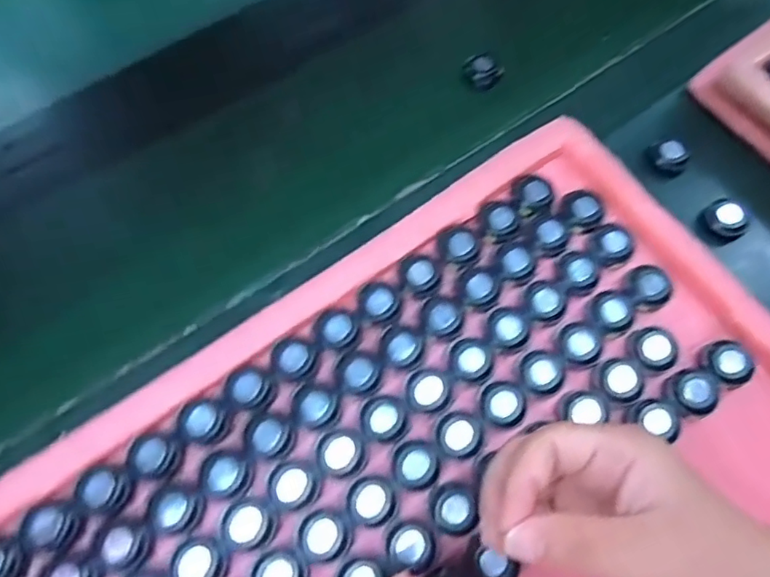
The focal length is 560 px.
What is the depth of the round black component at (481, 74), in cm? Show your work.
Endpoints: (469, 57), (494, 85)
Real span ≈ 3.0 cm
Span in pixels = √((494 − 469)² + (85 − 57)²) = 38 px
Depth = focal length × real span ÷ span in pixels = 560 × 3.0 ÷ 38 = 44.2 cm
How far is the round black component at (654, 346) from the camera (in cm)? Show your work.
Endpoints: (631, 349), (678, 349)
Real span ≈ 2.9 cm
Span in pixels = 678 − 631 = 47 px
Depth = focal length × real span ÷ span in pixels = 560 × 2.9 ÷ 47 = 34.6 cm
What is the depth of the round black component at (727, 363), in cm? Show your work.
Endpoints: (708, 346), (750, 378)
Real span ≈ 3.2 cm
Span in pixels = √((750 − 708)² + (378 − 346)²) = 53 px
Depth = focal length × real span ÷ span in pixels = 560 × 3.2 ÷ 53 = 33.8 cm
